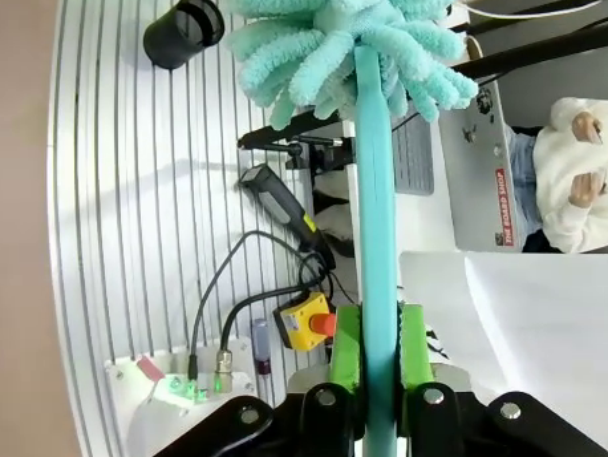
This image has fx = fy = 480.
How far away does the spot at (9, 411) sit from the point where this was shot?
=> 37.7 centimeters
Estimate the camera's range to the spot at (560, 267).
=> 52.2 centimeters
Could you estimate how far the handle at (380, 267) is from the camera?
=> 12.6 centimeters
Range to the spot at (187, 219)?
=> 70.2 centimeters
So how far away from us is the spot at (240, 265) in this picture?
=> 75.7 centimeters
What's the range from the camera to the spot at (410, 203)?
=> 91.4 centimeters
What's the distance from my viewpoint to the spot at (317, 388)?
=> 11.0 centimeters
